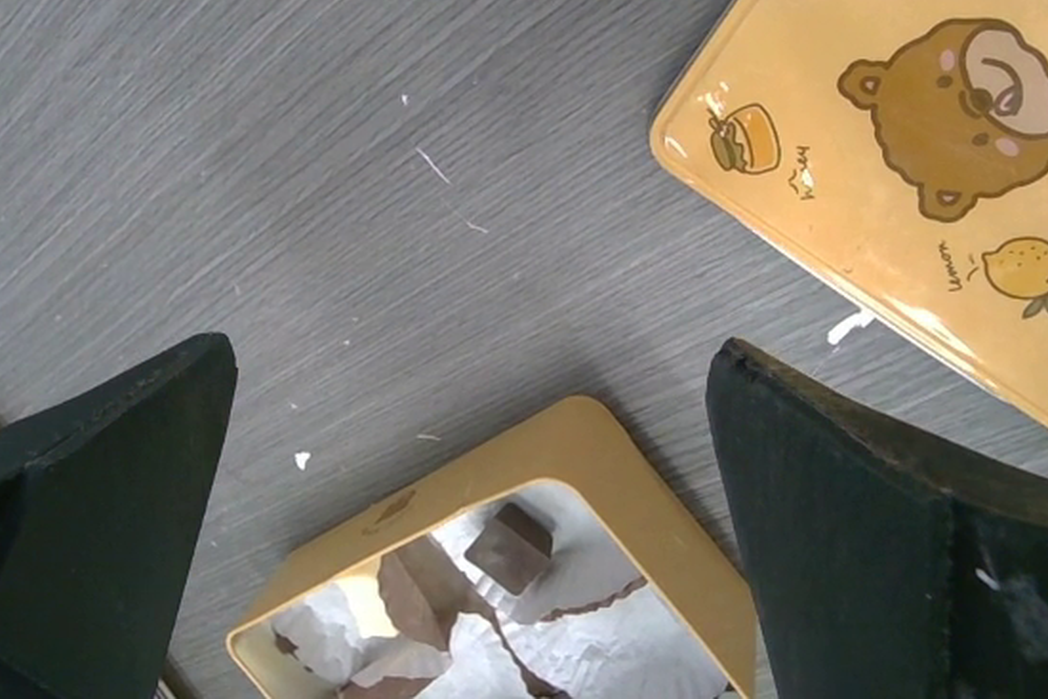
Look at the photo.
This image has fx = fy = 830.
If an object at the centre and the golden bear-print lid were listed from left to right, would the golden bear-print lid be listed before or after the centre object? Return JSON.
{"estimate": "after"}

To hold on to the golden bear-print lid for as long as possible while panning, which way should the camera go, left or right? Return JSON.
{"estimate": "right"}

